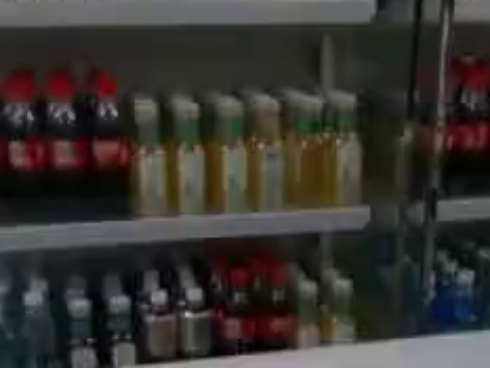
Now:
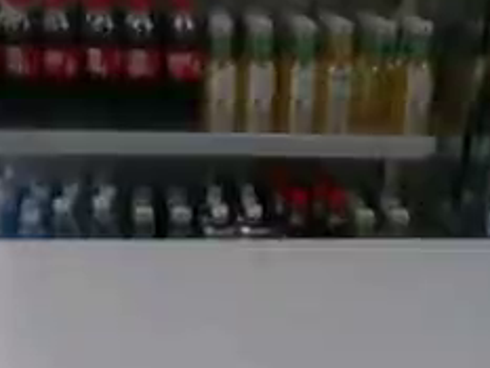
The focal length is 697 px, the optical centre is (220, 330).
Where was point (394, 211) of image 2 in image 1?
[336, 282]
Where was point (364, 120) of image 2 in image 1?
[298, 194]
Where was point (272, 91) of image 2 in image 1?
[203, 172]
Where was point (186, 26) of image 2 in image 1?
[110, 113]
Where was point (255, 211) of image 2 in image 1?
[195, 294]
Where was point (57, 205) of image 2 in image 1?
out of view
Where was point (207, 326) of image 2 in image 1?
out of view
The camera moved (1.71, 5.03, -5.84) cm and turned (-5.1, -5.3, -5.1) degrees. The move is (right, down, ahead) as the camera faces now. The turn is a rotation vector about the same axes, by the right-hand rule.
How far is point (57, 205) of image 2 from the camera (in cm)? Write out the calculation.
Match in image 1: out of view, so can't triangulate
Estimated depth: about 131.1 cm
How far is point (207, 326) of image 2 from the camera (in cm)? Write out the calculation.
Match in image 1: out of view, so can't triangulate
Estimated depth: about 43.4 cm
